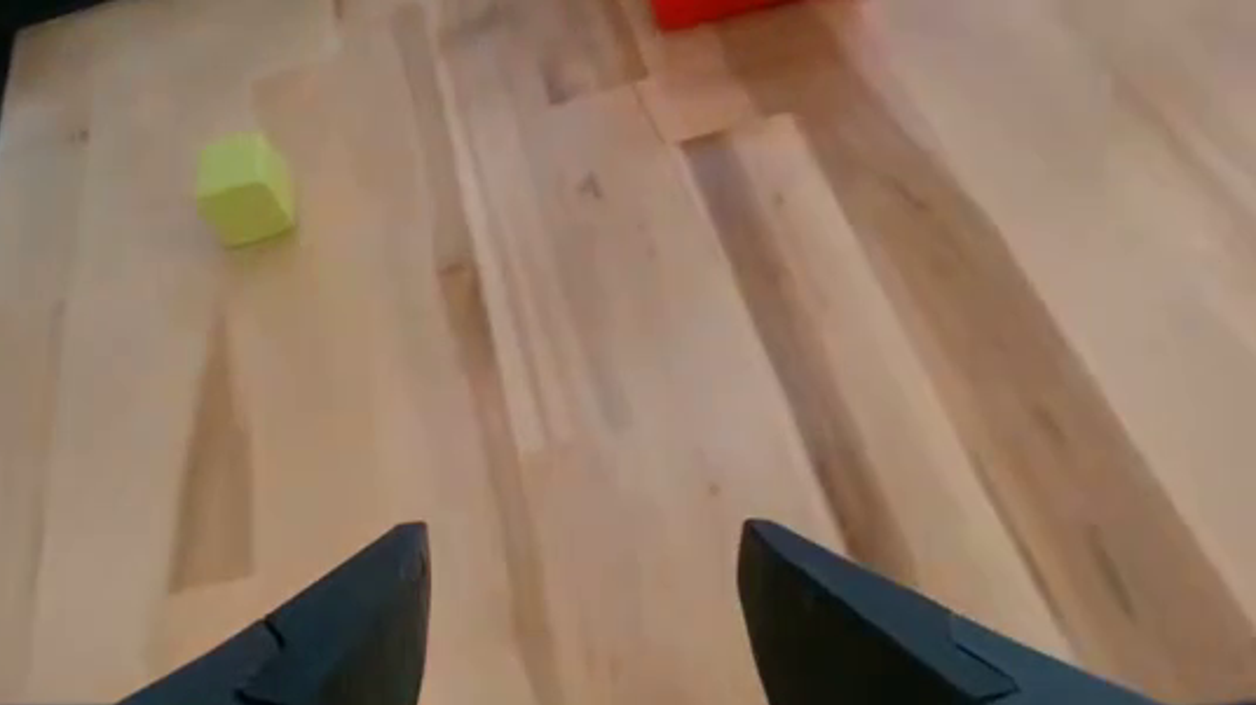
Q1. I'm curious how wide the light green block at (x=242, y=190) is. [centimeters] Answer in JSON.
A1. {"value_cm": 3.8}

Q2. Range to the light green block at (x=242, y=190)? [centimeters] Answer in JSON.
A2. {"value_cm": 29.0}

